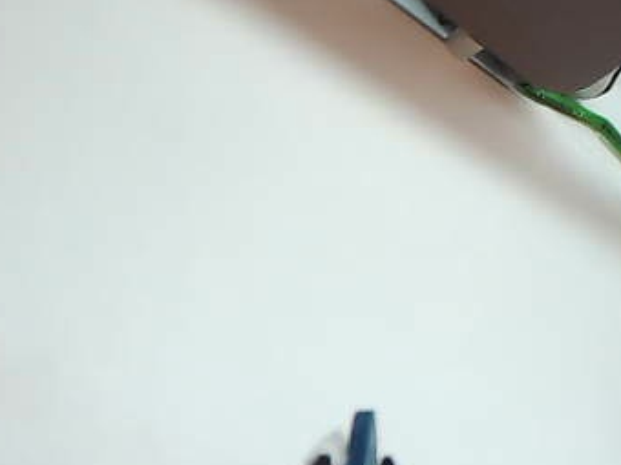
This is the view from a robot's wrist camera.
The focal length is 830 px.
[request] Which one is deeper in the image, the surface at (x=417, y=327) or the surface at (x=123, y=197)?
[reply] the surface at (x=417, y=327)
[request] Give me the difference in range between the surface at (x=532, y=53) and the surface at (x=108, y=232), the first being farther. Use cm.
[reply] 27.2 cm
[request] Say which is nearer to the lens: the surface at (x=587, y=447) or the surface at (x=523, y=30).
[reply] the surface at (x=587, y=447)
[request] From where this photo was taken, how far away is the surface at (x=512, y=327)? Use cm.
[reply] 45.3 cm
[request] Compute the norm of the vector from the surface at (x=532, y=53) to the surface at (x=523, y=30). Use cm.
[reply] 2.5 cm
